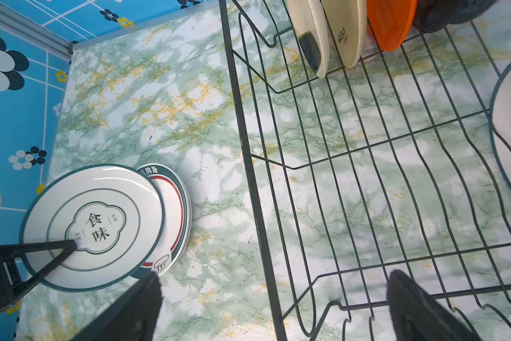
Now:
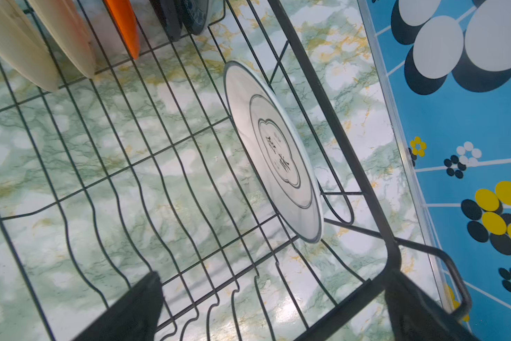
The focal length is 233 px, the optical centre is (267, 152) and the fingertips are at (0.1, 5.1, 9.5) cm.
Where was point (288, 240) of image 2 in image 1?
out of view
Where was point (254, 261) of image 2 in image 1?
[503, 283]
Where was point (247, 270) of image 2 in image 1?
[493, 290]
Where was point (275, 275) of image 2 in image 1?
out of view
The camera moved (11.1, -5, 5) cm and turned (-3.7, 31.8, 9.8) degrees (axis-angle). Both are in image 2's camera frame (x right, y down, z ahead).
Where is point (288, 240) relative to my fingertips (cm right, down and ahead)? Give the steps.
In image 1: out of view, so can't triangulate
Estimated depth ≈ 31.1 cm
Right of the camera ≈ 2.8 cm
Down from the camera ≈ 11.0 cm
Offset = (right, down, depth) - fingertips = (2.8, 11.0, 31.1) - (0.1, 5.1, 9.5) = (2.7, 5.9, 21.6) cm
Between the fingers? no
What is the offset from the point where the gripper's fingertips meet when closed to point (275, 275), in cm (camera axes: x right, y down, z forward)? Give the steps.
In image 1: out of view, so can't triangulate
Estimated depth ≈ 30.7 cm
Right of the camera ≈ 1.0 cm
Down from the camera ≈ 15.2 cm
Offset = (right, down, depth) - fingertips = (1.0, 15.2, 30.7) - (0.1, 5.1, 9.5) = (0.9, 10.1, 21.2) cm
Between the fingers? no
